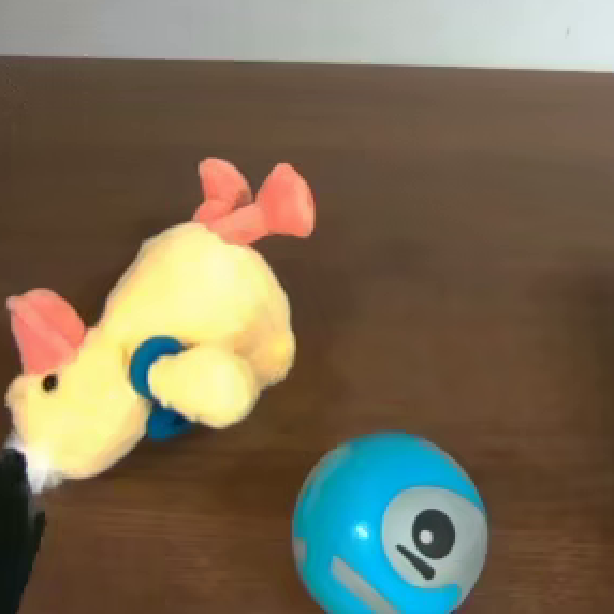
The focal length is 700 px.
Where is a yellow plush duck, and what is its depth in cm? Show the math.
Position in the image: (187, 346)
Opposite edges: (11, 440), (312, 226)
Apparent span = sqrt((312 - 11)^2 + (440 - 226)^2) = 369 px
Actual span ≈ 13.3 cm
Depth = focal length * actual span / apparent span = 700 * 13.3 / 369 = 25.2 cm
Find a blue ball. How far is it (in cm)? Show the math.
Position in the image: (387, 533)
Opposite edges: (295, 527), (486, 527)
Apparent span = 486 - 295 = 191 px
Actual span ≈ 5.4 cm
Depth = focal length * actual span / apparent span = 700 * 5.4 / 191 = 19.8 cm
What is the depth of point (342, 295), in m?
0.352
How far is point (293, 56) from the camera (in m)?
0.602
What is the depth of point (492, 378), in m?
0.307
